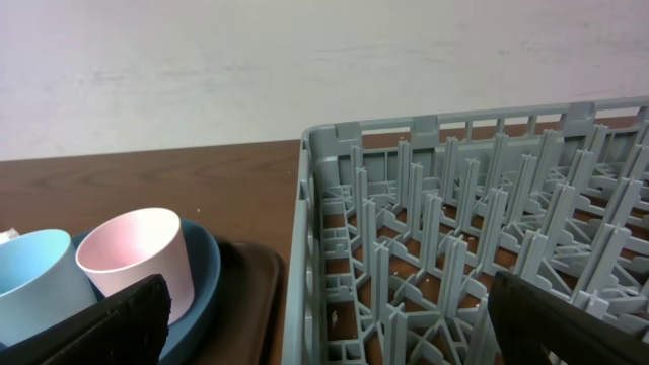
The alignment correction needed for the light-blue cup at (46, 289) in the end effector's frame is 19.6 centimetres left and 9.5 centimetres down.
